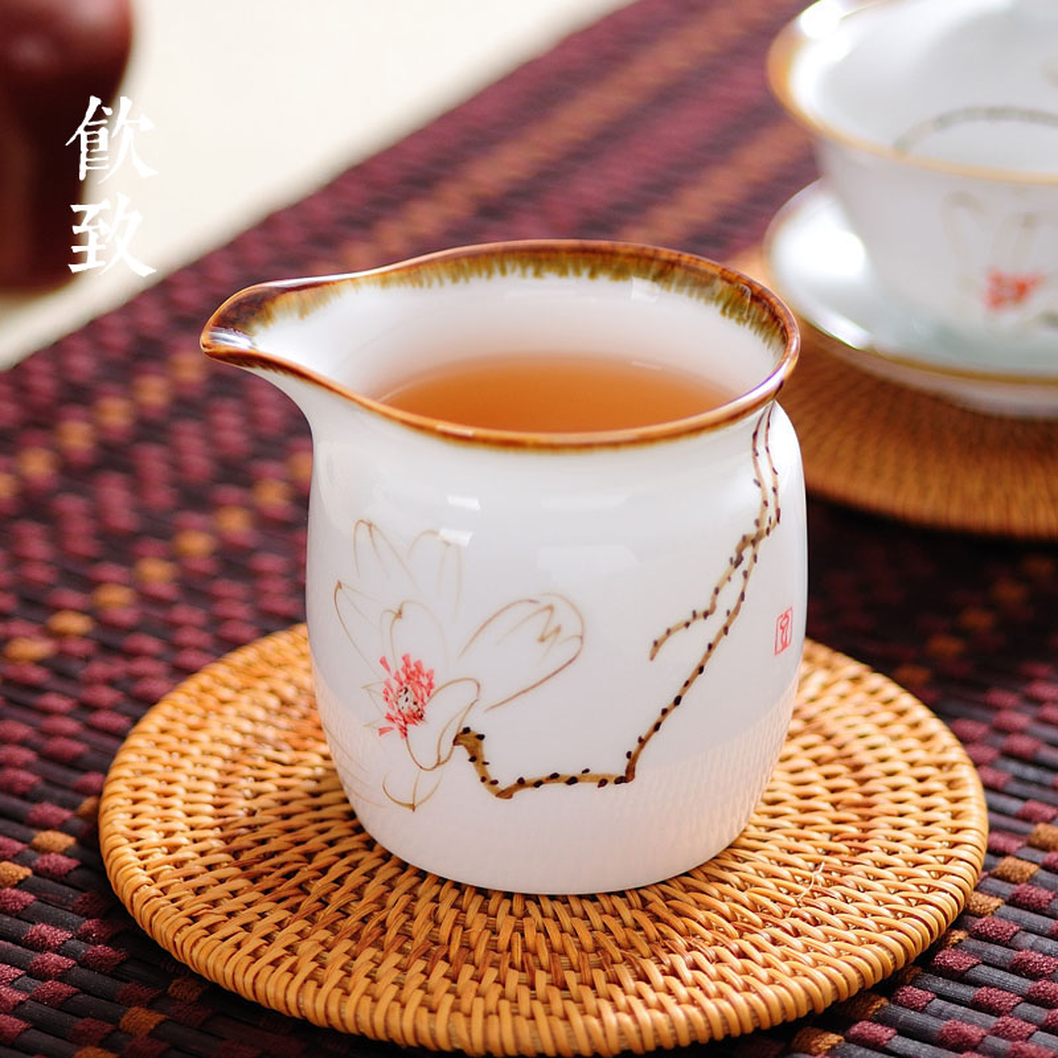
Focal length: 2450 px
How far away does the white ceramic pitcher sit from the point where this was shot, in meters?
Approx. 0.368 metres.
the white ceramic pitcher, width
Give it in meters.
Approx. 0.102 metres.
